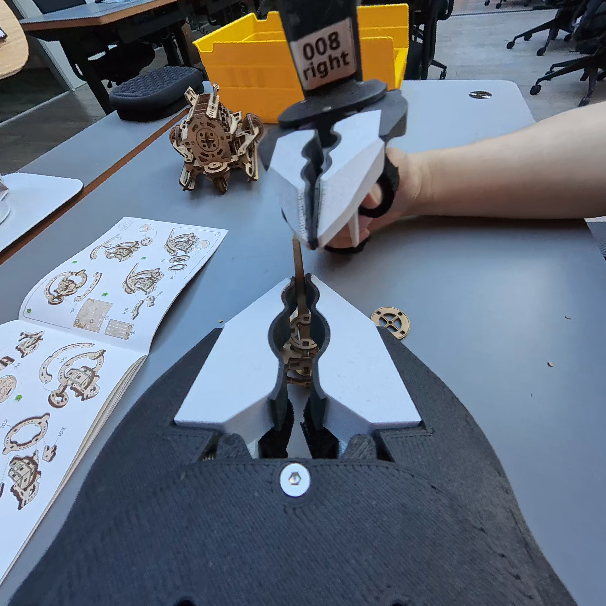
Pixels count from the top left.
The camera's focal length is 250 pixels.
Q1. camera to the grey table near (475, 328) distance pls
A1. 193 millimeters

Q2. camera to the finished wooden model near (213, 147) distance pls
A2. 294 millimeters

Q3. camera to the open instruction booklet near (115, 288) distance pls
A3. 230 millimeters

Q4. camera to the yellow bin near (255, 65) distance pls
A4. 364 millimeters

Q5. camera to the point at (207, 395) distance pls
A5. 71 millimeters

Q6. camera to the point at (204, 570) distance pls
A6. 40 millimeters

